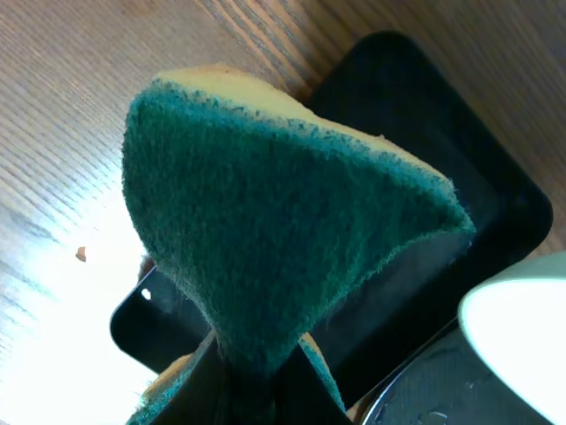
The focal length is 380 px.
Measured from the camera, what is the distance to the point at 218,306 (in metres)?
0.074

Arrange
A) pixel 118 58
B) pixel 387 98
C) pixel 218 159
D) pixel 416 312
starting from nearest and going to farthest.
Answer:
pixel 218 159, pixel 118 58, pixel 387 98, pixel 416 312

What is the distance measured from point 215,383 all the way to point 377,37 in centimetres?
21.0

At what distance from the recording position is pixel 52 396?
31.0 centimetres

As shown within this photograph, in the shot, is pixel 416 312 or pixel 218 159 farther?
pixel 416 312

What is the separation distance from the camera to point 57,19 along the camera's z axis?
0.229 m

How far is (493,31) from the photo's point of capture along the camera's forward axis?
10.59 inches

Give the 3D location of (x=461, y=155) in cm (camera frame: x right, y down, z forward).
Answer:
(13.0, -4.2, 29.0)

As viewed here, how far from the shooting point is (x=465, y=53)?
271mm

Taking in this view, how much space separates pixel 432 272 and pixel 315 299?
0.881ft

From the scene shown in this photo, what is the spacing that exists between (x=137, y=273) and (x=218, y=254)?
0.241 m

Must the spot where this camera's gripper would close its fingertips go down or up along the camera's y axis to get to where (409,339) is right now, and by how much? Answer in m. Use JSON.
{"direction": "down", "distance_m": 0.063}

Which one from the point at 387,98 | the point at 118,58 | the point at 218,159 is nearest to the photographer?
the point at 218,159

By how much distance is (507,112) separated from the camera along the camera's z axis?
28.8 cm

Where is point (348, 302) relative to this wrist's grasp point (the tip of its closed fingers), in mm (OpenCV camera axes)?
(61, 40, 222)

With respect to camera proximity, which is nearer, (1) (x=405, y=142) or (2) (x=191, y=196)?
(2) (x=191, y=196)

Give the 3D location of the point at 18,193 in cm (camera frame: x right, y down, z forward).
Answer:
(-18.8, -1.4, 25.7)

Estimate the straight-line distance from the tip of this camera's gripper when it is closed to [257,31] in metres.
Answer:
0.216

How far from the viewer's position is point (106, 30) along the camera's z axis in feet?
0.770

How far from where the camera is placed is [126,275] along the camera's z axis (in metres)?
0.287

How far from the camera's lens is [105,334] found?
0.299 metres

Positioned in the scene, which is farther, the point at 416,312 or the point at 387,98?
the point at 416,312

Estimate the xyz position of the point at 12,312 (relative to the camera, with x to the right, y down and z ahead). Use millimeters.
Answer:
(-213, 79, 283)

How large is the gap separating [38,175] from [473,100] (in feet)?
1.026

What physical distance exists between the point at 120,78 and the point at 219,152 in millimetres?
216

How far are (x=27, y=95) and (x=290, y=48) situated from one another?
0.177m

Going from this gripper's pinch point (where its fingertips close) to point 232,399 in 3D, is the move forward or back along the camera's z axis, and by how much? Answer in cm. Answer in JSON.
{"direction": "back", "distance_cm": 1.9}
